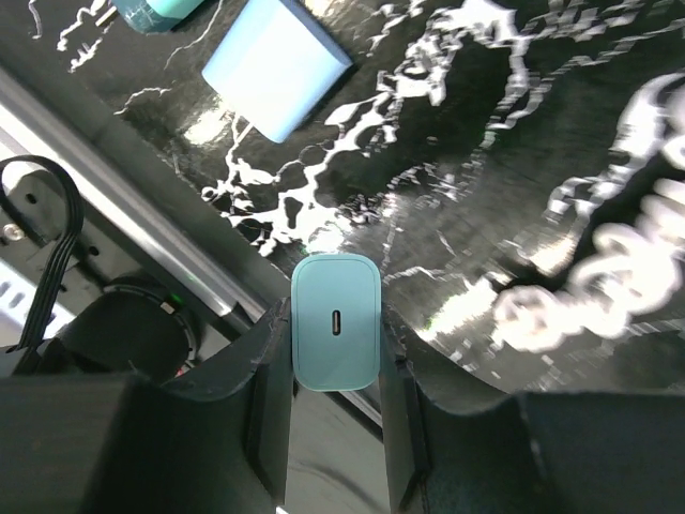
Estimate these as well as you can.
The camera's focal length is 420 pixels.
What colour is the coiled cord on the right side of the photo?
White
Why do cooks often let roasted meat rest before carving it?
Resting helps the meat keep more of its juices when it is cut.
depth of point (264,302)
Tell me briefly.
In camera coordinates, point (264,302) has a depth of 26.1 centimeters.
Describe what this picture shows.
A black gripper holds a small light teal case near a glossy black marbled surface with white veins, where a pale blue box-shaped item and a white coiled cord also lie.
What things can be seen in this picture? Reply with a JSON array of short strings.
["black gripper fingers", "light teal rounded case", "pale blue box-shaped item", "teal item at the top edge", "white coiled cord", "black marbled surface with white veins", "metal rail", "black cable", "black cylindrical part"]
